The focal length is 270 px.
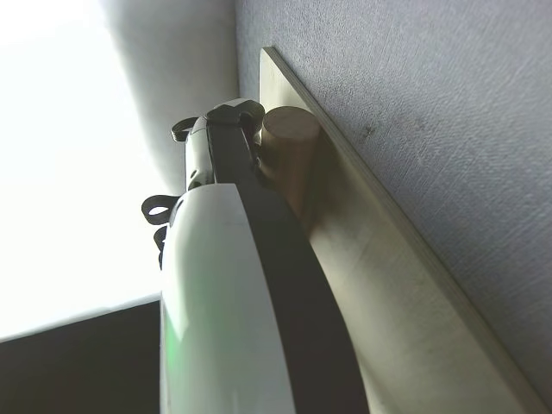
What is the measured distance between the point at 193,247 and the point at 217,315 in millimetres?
18

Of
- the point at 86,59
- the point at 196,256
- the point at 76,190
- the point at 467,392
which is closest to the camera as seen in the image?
the point at 196,256

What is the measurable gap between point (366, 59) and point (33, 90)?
0.298 meters

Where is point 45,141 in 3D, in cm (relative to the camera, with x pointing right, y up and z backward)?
(-24.7, 9.1, -26.7)

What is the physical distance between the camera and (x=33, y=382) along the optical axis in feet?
1.505

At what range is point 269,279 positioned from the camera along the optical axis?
60 mm

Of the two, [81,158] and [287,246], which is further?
[81,158]

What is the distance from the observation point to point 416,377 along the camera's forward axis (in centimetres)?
10.8

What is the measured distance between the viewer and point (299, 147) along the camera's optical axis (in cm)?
11.6

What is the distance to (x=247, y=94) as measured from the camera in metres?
0.247

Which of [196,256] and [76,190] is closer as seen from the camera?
[196,256]

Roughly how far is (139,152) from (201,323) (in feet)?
1.012

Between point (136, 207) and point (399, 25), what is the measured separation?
0.366 m

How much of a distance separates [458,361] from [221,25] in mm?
289

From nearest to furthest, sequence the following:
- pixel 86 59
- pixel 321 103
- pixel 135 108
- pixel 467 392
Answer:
pixel 467 392
pixel 321 103
pixel 86 59
pixel 135 108

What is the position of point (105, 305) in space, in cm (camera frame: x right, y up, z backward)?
(-34.4, -14.5, -50.6)

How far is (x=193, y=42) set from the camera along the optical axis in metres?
0.238

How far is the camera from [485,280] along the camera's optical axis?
75mm

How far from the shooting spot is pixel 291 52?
0.148 meters

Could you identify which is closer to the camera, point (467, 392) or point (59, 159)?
point (467, 392)

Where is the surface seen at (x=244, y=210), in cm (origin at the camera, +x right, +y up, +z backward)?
(-1.1, 0.5, -7.1)

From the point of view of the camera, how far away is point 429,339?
0.313 feet

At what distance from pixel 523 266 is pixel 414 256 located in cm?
3.1
